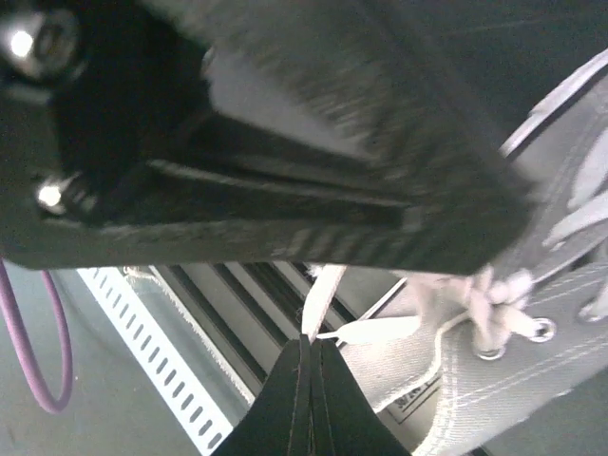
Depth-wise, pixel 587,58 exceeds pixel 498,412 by 2.8 centimetres.
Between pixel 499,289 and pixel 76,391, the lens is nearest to pixel 499,289.
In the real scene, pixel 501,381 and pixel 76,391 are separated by 35.3 centimetres, point to point.
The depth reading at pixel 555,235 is 12.6 centimetres.
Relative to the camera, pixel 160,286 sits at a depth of 27.5 centimetres.
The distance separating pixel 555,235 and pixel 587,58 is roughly 8.8 centimetres.
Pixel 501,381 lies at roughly 12.4 centimetres from the camera.
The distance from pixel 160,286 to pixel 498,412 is 22.8 centimetres.
